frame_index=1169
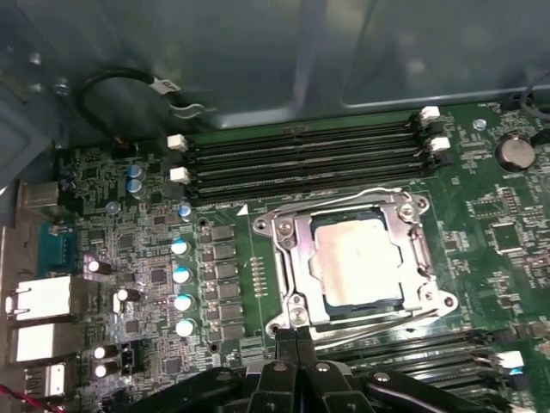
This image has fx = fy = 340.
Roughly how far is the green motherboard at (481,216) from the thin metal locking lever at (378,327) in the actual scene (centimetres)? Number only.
9.1
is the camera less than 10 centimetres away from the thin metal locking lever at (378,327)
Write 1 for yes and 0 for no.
0
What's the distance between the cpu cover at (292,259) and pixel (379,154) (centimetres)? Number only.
8.3
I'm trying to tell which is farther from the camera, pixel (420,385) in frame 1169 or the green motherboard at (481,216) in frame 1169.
green motherboard at (481,216) in frame 1169
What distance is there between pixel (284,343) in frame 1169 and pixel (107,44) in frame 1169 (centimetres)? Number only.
14.3
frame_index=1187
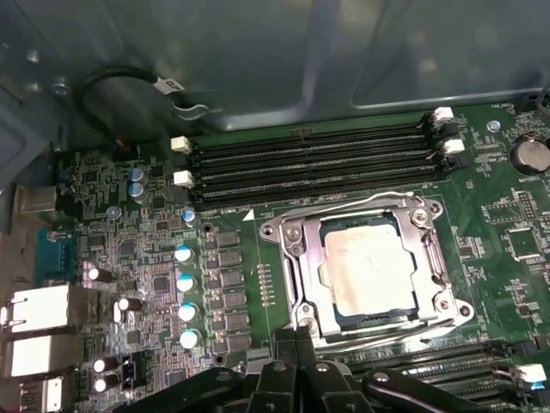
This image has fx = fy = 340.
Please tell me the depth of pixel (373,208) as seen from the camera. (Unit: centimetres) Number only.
18.6
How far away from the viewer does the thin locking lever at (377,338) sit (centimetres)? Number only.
16.7
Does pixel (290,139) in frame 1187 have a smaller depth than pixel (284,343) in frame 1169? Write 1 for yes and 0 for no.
0
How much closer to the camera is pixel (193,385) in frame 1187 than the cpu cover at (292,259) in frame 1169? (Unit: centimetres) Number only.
8.2
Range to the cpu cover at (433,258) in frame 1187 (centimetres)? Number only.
17.6
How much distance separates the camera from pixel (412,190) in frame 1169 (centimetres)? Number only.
20.1
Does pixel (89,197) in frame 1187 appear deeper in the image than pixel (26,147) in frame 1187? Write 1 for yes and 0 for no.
1
